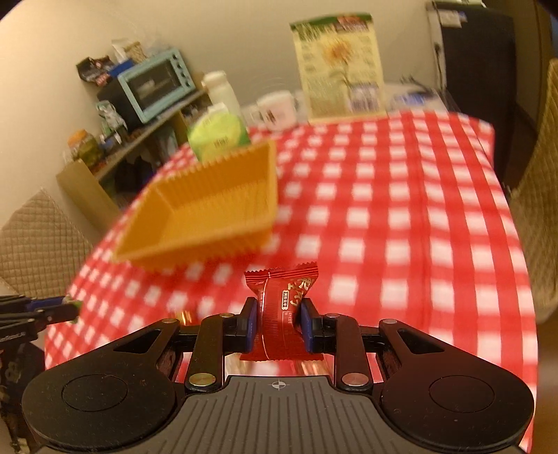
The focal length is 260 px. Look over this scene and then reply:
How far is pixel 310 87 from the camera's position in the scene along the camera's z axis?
1.748ft

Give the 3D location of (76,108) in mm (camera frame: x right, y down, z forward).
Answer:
(-1071, -703, 934)

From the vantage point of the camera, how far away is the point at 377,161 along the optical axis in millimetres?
410

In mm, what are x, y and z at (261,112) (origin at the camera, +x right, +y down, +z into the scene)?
(-42, -310, 574)

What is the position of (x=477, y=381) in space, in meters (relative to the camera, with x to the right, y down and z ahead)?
(0.052, 0.036, 0.045)

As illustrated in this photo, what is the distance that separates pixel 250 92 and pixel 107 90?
789 mm

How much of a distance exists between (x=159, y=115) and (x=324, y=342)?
4.557ft

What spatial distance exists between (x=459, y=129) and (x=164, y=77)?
1.40 meters

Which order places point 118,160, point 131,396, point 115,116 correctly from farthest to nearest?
point 115,116 > point 118,160 > point 131,396

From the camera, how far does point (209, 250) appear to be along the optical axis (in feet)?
1.13

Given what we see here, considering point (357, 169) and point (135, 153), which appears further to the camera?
point (135, 153)

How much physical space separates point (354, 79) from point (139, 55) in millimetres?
1162

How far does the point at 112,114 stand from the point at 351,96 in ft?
3.79

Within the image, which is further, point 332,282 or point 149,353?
point 332,282

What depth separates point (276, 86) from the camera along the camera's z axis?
1214 mm

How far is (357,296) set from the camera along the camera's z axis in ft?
0.87

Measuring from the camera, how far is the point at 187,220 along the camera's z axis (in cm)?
46.2

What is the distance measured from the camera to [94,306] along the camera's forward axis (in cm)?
39.2

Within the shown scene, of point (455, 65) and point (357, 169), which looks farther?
point (455, 65)

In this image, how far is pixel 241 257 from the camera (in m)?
0.35

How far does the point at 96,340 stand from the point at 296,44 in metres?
0.73

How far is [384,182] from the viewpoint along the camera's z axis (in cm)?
37.0

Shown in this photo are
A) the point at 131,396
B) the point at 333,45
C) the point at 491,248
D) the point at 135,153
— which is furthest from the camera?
the point at 135,153
